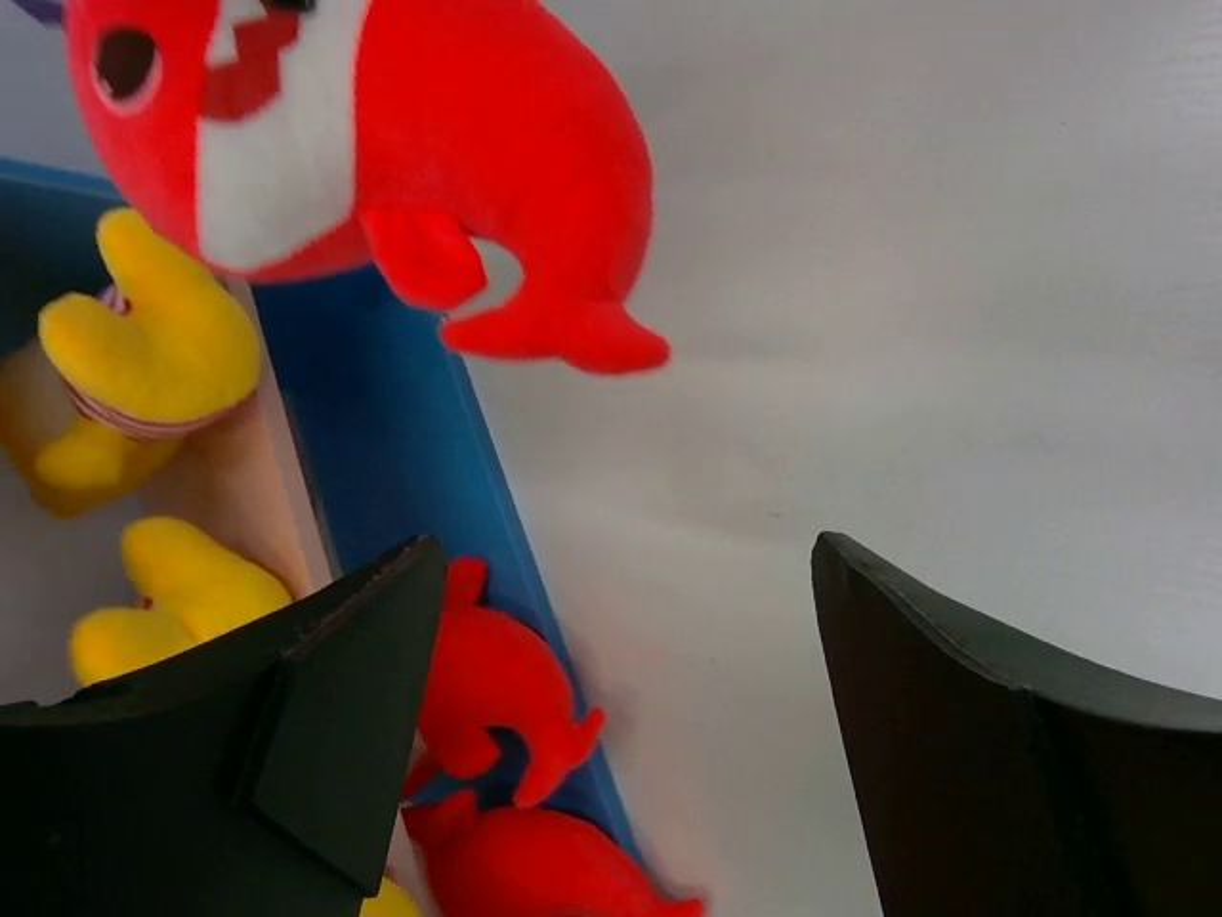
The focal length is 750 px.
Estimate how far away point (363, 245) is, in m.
0.234
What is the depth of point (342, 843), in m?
0.098
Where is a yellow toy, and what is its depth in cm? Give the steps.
Location: (159, 354)
Opposite edges: (47, 308), (180, 442)
Apparent size = sqrt((180 - 47)^2 + (442 - 308)^2) = 189 px
Physical size ≈ 8.2 cm
Depth = focal length * physical size / apparent size = 750 * 8.2 / 189 = 32.5 cm
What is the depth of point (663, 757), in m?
0.405
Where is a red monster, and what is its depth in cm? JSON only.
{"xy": [493, 677], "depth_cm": 40.8}
